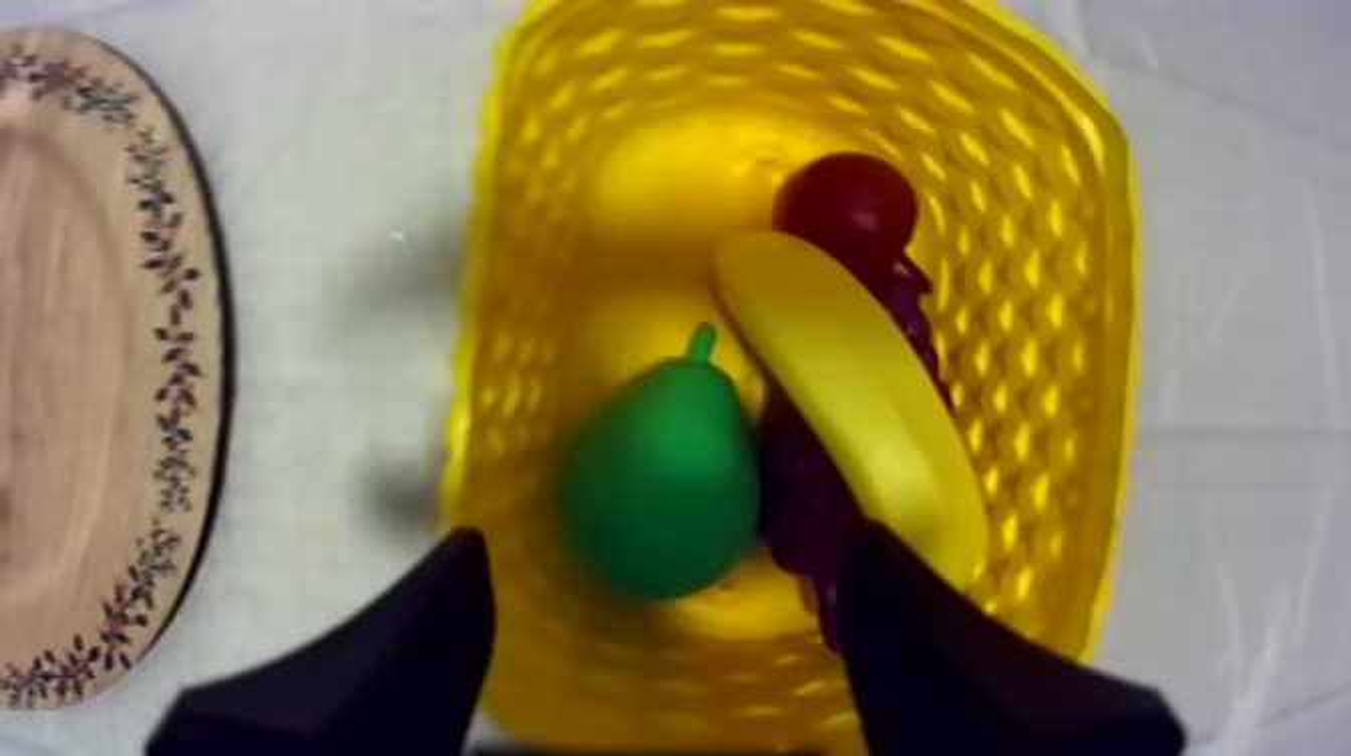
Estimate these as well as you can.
From the lens, the yellow basket is about 20.9 cm away.
From the lens, the small red fruit is about 24.0 cm away.
From the lens, the yellow banana is about 20.3 cm away.
From the lens, the green pear is about 20.9 cm away.
Edge to edge, the green pear spans 6.2 cm.
